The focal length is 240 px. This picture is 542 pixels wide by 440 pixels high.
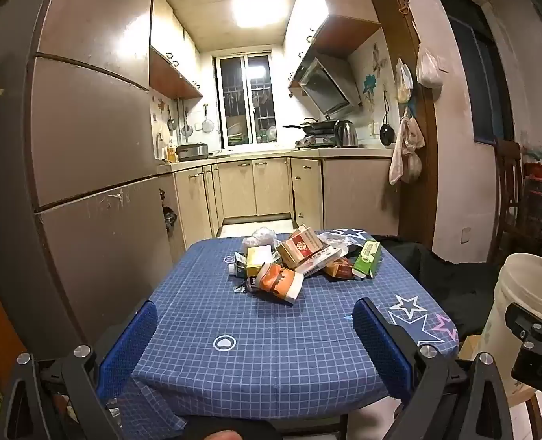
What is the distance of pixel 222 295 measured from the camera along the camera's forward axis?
0.472 meters

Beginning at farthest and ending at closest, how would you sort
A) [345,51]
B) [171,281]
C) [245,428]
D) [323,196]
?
1. [345,51]
2. [323,196]
3. [171,281]
4. [245,428]

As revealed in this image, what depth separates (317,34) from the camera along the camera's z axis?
1.319 meters

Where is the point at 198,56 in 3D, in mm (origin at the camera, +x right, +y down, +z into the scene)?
(-903, -2167, 2531)

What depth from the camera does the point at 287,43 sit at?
2302 mm

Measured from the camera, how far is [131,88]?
24.24 inches

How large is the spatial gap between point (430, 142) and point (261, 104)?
8.418 ft

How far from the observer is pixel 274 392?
251mm

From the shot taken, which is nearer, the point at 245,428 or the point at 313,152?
the point at 245,428

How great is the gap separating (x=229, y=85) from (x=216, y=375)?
339.4 cm

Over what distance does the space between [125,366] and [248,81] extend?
347.6 cm

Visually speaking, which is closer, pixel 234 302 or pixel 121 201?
pixel 234 302

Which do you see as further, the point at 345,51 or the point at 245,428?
the point at 345,51

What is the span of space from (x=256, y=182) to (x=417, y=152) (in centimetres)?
195.6

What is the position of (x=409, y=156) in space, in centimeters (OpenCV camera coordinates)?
(71.9, -32.9, 106.6)

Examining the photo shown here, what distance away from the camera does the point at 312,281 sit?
50.1 cm

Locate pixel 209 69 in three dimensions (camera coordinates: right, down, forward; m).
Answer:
(-0.788, -2.037, 2.726)

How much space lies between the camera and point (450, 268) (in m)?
1.012

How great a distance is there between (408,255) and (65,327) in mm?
1235

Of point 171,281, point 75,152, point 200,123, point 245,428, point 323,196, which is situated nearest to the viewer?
point 245,428

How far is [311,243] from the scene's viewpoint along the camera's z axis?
54.6 cm

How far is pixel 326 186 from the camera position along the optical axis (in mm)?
1314

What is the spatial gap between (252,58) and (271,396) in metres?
3.562
